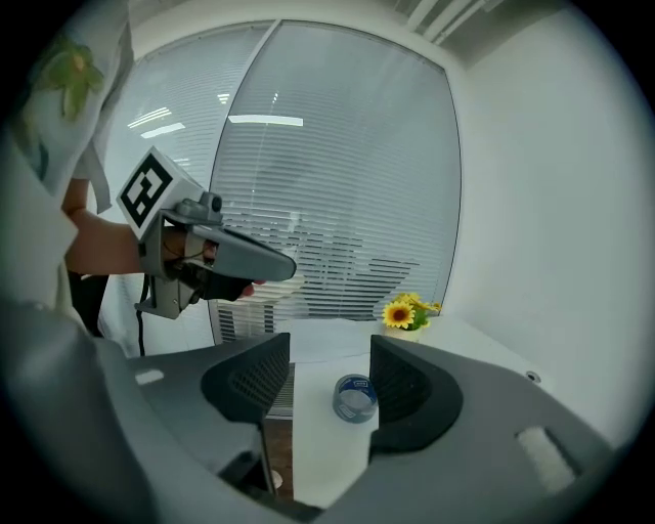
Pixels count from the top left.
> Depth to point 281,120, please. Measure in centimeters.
It's roughly 45cm from the lens.
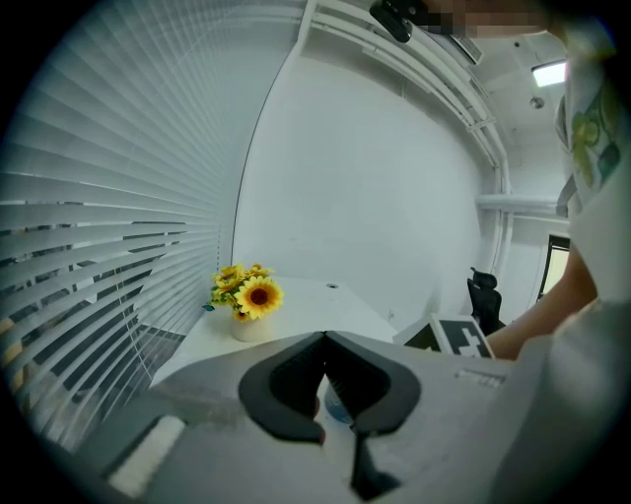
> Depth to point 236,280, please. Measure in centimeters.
It's roughly 30cm from the lens.
